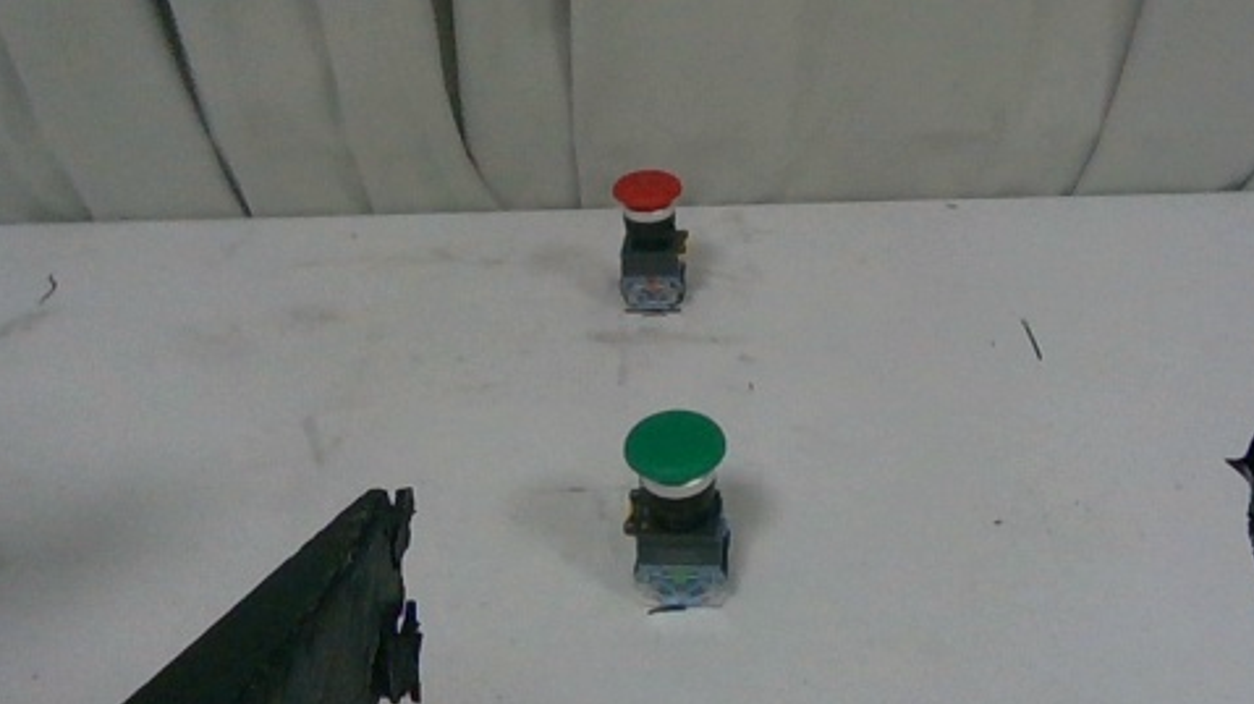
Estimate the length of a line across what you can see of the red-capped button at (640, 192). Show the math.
Physical span: about 3.5 cm
Endpoints: (613, 192), (679, 192)
Apparent span = 679 - 613 = 66 px
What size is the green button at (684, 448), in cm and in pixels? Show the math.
Physical span: about 3.7 cm
Endpoints: (624, 448), (723, 448)
Apparent span = 723 - 624 = 99 px
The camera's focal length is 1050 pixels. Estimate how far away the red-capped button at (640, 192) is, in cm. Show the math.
Depth = focal length * physical span / apparent span = 1050 * 3.5 / 66 = 55.7 cm
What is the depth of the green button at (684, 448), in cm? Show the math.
Depth = focal length * physical span / apparent span = 1050 * 3.7 / 99 = 39.2 cm
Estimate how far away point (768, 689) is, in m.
0.38
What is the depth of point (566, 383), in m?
0.54
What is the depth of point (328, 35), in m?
0.61
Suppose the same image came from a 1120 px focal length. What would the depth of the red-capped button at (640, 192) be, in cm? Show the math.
Depth = focal length * physical span / apparent span = 1120 * 3.5 / 66 = 59.4 cm
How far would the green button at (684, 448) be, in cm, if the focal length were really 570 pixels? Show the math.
Depth = focal length * physical span / apparent span = 570 * 3.7 / 99 = 21.3 cm
